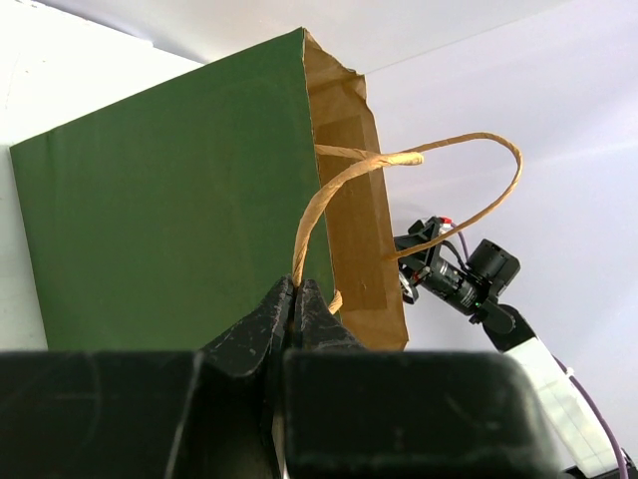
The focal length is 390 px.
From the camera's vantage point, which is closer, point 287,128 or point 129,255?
point 287,128

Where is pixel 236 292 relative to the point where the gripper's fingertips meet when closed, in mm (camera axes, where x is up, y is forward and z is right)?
(-10, 65, -36)

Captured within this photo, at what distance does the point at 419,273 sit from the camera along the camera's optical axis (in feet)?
1.951

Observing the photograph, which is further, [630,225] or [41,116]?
[630,225]

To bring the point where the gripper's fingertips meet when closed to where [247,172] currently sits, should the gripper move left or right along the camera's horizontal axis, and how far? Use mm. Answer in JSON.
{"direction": "left", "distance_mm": 28}

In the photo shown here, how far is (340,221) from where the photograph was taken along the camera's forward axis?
1.003 feet

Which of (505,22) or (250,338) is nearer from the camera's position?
(250,338)

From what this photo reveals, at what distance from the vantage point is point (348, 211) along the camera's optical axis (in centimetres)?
30.3

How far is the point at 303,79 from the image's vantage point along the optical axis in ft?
0.613

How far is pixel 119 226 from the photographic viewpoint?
10.29 inches

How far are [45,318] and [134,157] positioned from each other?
170 mm

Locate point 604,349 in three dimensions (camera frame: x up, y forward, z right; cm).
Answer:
(-19.3, 70.0, 53.0)

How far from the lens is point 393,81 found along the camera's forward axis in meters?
0.767

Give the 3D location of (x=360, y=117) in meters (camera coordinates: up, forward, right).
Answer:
(0.094, 0.293, 0.037)

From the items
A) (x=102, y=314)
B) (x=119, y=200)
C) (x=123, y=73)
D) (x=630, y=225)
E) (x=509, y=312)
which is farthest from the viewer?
(x=630, y=225)

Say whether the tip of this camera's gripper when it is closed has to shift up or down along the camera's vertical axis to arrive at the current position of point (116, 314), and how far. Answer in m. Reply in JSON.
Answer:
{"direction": "down", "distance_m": 0.033}

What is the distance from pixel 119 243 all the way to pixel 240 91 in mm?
136

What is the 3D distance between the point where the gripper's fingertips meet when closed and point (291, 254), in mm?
45

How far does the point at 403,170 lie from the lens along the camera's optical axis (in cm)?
79.1

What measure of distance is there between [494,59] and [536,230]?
1.032 ft

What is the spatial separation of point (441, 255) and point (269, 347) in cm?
62.3

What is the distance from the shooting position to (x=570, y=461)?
1.821ft

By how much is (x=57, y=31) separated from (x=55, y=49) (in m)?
0.020

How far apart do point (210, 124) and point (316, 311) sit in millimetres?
150

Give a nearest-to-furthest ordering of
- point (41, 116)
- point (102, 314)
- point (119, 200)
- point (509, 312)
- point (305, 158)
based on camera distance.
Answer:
point (305, 158) → point (119, 200) → point (102, 314) → point (41, 116) → point (509, 312)

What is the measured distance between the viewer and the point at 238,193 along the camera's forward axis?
210mm

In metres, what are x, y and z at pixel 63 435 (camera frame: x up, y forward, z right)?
(-0.015, 0.030, -0.019)
